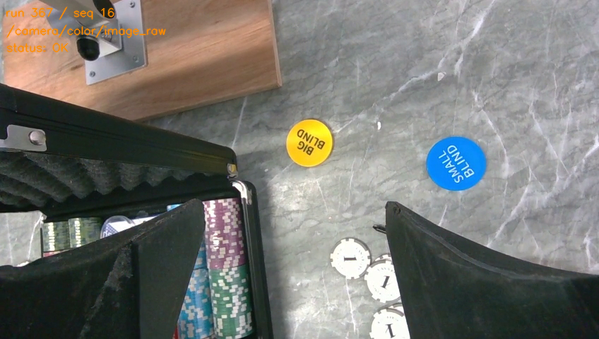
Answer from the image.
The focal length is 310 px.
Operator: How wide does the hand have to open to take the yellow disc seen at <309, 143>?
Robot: 5.0 cm.
